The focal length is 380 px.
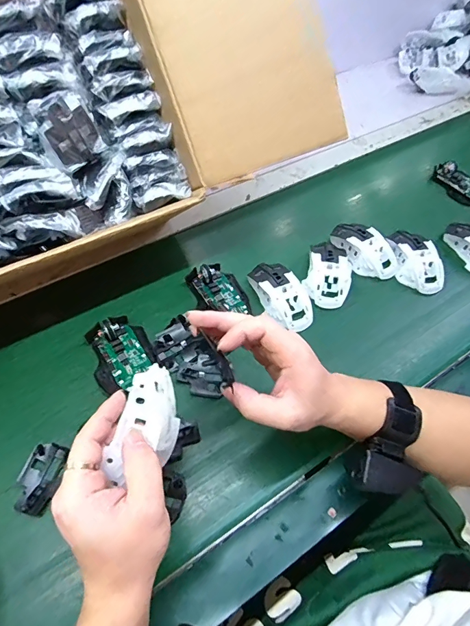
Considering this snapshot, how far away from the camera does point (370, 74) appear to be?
0.94 m

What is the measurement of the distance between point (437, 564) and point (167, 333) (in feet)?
1.35

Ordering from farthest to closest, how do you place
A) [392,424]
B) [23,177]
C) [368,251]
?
[368,251]
[23,177]
[392,424]

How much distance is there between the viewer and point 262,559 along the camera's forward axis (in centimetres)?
36.4

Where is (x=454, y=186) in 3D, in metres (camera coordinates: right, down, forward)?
(0.389, -0.224, 0.681)

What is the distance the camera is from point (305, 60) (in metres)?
0.42

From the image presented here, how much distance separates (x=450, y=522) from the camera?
563 mm

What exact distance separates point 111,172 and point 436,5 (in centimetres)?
105.0

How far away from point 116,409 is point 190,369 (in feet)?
0.56

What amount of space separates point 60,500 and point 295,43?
480 mm

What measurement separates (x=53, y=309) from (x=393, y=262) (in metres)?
0.59

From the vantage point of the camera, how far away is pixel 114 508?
257mm

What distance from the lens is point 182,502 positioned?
1.267 ft

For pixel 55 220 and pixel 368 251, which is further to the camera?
pixel 368 251

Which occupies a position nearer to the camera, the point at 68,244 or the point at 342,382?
the point at 342,382

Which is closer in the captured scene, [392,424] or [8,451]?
[392,424]

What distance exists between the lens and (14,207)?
41.0 cm

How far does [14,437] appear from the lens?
429 mm

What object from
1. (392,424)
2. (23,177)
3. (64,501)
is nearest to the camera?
(64,501)

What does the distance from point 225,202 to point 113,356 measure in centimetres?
32.9

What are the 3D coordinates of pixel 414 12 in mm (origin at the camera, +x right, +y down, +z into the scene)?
(478, -798, 1021)

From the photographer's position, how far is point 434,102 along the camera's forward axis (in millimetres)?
883

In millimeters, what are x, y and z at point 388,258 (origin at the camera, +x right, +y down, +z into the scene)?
(227, -80, 567)
